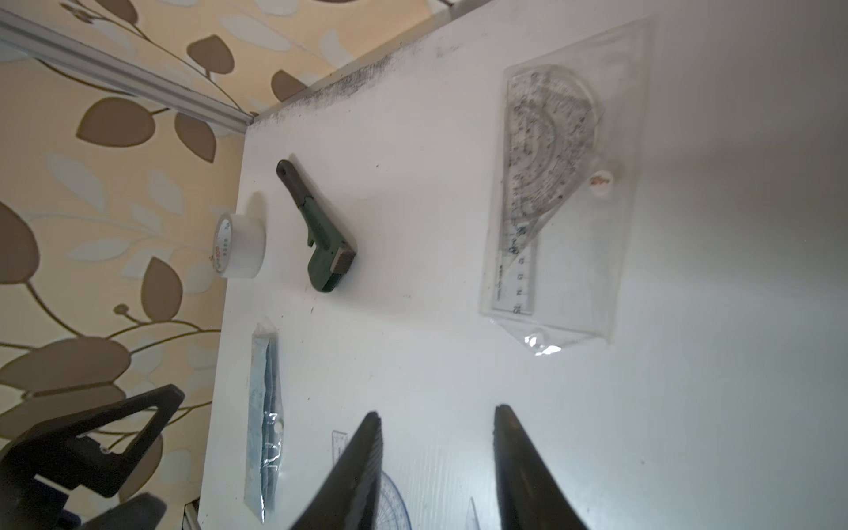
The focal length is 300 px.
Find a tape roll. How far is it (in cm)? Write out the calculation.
Location: (240, 232)
Edges: (236, 277), (241, 215)
Size in pixels = sqrt((241 - 236)^2 + (277 - 215)^2) = 62 px
Actual size: about 8.9 cm
Depth = focal length * actual size / size in pixels = 300 * 8.9 / 62 = 43.1 cm
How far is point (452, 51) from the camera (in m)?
0.256
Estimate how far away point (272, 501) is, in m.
0.386
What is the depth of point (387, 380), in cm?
27.1
